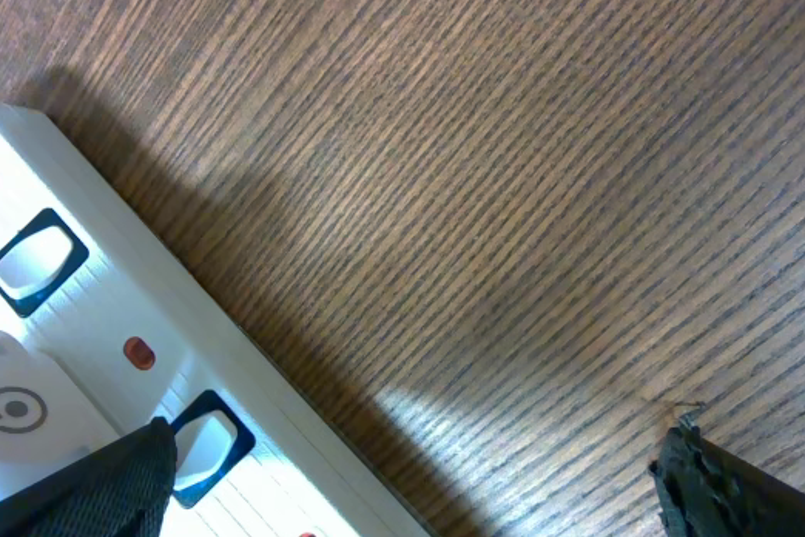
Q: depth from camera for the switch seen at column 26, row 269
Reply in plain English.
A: Seen from the camera, the switch seen at column 26, row 269 lies at a depth of 10.8 centimetres.
